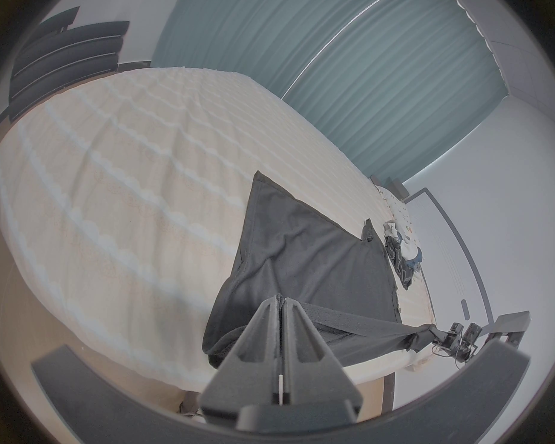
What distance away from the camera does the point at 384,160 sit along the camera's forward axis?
4.980ft

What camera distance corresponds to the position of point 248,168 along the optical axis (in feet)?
1.02

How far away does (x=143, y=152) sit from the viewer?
6.98 inches

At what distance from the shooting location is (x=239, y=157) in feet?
1.02

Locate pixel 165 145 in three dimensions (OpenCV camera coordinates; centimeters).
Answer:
(-18.6, -12.6, 20.7)

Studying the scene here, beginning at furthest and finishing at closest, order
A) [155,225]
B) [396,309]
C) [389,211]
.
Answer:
[389,211] → [396,309] → [155,225]

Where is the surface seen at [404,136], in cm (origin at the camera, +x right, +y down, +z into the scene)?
(136.6, -92.2, 124.6)

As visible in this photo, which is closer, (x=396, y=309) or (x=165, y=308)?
(x=165, y=308)

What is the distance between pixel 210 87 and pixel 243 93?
0.23m

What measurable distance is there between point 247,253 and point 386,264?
572 mm

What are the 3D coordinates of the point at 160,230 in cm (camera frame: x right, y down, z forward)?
(-13.4, 1.0, 15.3)

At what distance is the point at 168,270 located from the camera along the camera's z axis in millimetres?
140

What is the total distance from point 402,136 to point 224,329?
6.781 ft

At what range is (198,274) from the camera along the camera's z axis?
15.9 cm

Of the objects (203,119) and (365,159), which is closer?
(203,119)

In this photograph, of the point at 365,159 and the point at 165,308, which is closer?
the point at 165,308

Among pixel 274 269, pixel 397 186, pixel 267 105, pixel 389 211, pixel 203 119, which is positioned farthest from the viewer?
pixel 397 186

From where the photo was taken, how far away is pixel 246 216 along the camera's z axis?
0.24 meters

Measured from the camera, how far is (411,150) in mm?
1320

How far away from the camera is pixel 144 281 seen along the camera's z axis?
0.12m

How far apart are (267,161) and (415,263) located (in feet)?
3.38

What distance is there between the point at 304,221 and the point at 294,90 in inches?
60.80

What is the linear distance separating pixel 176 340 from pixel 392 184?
2195 millimetres
